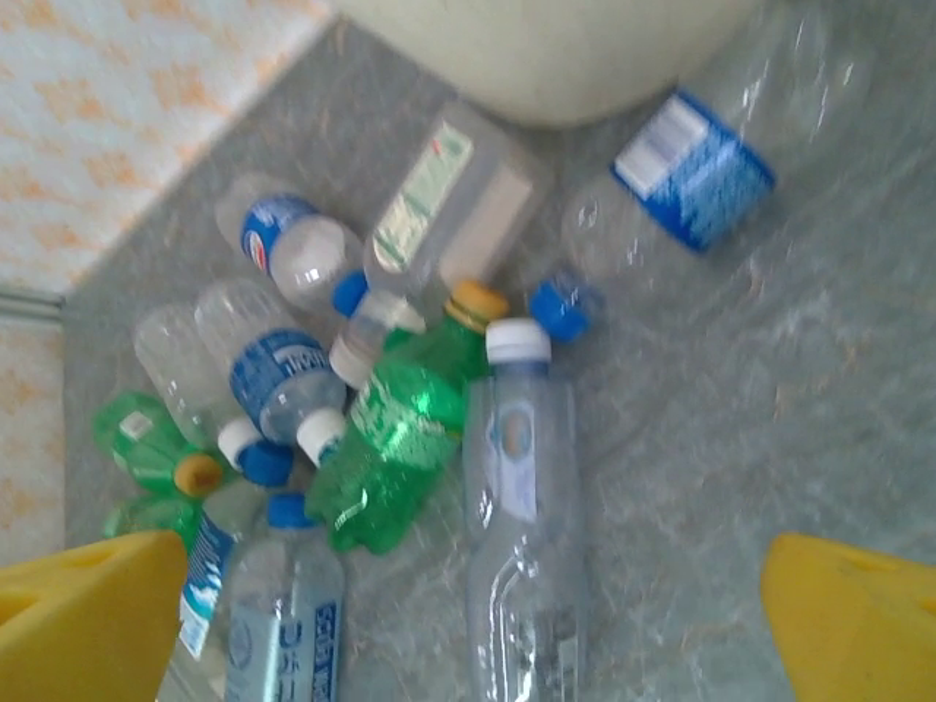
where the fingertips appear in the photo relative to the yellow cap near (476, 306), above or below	Below.
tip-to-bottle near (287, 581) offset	Left: 114 mm, down: 207 mm, forward: 179 mm.
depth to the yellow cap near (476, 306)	286 mm.
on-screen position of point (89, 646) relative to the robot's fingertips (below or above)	Below.
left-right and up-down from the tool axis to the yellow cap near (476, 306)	Right: 1 mm, down: 35 mm.
